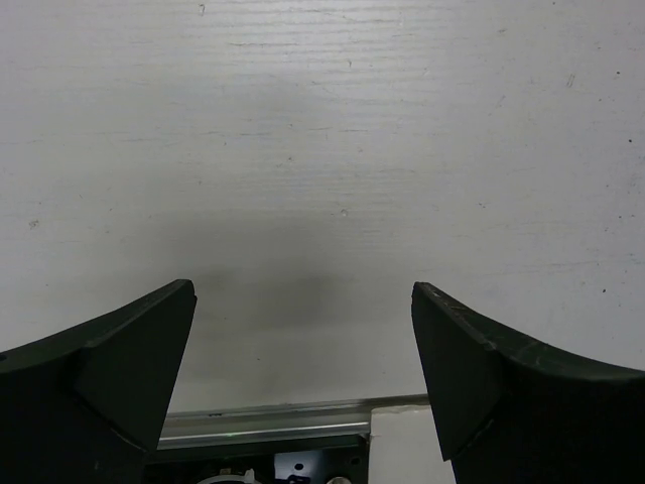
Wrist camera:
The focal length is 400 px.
What is the depth value of the spot at (581, 70)? (in millimeters) -> 213
need distance the spot at (594, 116) to the spot at (581, 70)
(in millimeters) -> 28
At what distance from the camera does the spot at (290, 332) appear? (in millimeters) -> 252
Is the spot at (231, 193) in front of the spot at (97, 372), as seen from the camera? -> Nope
Is the spot at (501, 255) at less than 200 millimetres from the camera? -> Nope
I'm trying to tell which is farther from the camera, the spot at (594, 116) or the spot at (194, 424). -> spot at (194, 424)
Using depth, how far is the spot at (194, 424) from the spot at (231, 193)? (in millimeters) -> 165
